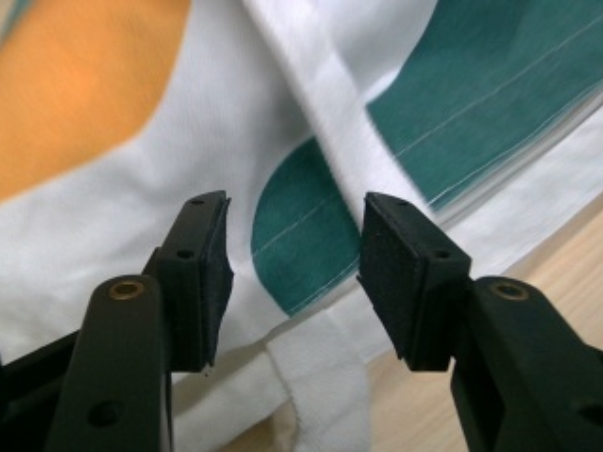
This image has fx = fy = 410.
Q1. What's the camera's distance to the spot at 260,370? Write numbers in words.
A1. one hundred fifty-two millimetres

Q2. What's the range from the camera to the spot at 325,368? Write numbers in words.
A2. one hundred fifty-four millimetres

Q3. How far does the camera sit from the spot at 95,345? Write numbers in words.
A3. fifty-eight millimetres

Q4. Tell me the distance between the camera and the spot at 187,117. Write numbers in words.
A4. one hundred forty-four millimetres

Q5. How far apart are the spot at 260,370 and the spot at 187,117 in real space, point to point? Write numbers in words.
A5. ninety-seven millimetres

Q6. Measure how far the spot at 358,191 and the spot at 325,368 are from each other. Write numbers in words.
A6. sixty-seven millimetres

